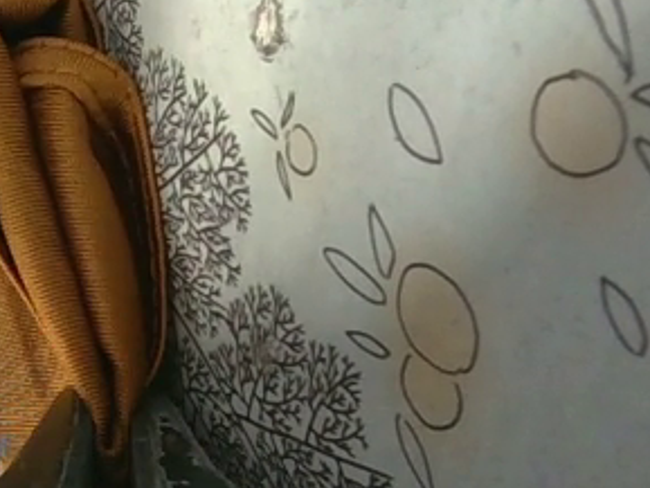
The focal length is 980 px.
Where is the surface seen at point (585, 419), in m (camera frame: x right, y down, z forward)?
(0.020, 0.014, 0.082)

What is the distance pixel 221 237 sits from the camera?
4.85 inches

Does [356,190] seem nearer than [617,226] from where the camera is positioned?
No

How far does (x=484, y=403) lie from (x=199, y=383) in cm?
5.6

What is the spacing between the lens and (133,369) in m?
0.133

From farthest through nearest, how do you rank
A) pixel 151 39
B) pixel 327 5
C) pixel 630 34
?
pixel 151 39 > pixel 327 5 > pixel 630 34

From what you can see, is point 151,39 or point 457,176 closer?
point 457,176

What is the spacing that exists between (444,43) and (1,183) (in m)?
0.071

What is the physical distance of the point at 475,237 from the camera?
0.289 feet

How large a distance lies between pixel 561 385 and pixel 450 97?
26 millimetres

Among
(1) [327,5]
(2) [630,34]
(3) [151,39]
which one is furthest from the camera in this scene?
(3) [151,39]

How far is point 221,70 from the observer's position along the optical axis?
11.6 centimetres

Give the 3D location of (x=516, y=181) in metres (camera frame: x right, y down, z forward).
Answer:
(0.015, -0.005, 0.083)

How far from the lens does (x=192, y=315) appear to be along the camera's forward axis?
13.4 centimetres

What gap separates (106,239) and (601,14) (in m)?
0.077

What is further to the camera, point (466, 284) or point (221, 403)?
point (221, 403)

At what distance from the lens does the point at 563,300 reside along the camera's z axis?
3.20 inches

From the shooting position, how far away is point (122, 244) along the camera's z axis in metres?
0.133

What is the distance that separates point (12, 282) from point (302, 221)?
51mm

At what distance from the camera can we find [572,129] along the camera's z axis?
7.8 cm

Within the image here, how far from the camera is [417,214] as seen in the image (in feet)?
0.306

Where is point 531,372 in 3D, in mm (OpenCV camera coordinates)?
(17, 11, 85)
